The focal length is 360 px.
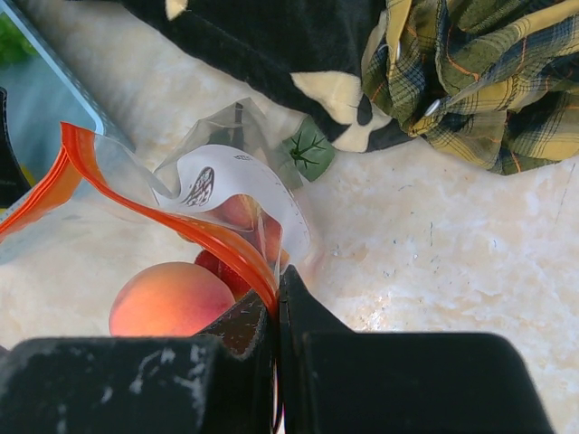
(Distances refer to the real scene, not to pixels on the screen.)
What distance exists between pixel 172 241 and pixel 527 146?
36.3 centimetres

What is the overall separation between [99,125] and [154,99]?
9.5cm

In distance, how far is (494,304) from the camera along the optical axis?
36.1cm

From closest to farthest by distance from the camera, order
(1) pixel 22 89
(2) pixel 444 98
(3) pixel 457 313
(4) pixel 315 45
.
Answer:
(2) pixel 444 98 → (4) pixel 315 45 → (3) pixel 457 313 → (1) pixel 22 89

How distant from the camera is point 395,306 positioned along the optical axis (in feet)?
1.20

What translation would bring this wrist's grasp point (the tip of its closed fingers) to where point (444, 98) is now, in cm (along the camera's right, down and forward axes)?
(9.9, -9.5, 6.7)

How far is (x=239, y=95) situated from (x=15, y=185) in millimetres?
231

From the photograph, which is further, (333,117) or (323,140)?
(323,140)

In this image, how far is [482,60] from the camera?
21.5 centimetres

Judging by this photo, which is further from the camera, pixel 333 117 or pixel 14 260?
pixel 14 260

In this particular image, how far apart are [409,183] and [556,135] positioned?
0.13m

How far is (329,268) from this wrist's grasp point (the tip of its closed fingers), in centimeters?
22.7

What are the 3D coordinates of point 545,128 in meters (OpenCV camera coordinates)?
(0.233, -0.083, 0.318)

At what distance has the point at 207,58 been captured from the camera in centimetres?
32.7

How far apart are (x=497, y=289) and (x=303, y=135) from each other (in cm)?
25.7

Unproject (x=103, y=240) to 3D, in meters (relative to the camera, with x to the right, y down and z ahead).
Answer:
(-0.200, 0.022, 0.380)

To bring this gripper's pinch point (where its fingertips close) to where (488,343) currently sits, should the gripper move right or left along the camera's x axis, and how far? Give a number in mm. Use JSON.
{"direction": "right", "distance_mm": 23}

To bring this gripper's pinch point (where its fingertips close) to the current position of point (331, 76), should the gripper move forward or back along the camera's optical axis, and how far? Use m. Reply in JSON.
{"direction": "forward", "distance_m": 0.142}

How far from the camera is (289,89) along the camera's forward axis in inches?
12.48

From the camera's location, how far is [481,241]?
0.36 meters

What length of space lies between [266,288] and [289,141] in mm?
287

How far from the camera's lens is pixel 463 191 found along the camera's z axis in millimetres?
369

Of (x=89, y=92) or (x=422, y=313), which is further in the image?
(x=89, y=92)

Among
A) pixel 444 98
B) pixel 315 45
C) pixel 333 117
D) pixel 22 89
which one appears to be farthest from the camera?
pixel 22 89

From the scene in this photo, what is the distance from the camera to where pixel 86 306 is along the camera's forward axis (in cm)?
37.6

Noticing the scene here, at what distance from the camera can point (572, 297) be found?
35.9 cm

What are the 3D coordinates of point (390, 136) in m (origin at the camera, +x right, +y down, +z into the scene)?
(0.102, -0.085, 0.356)
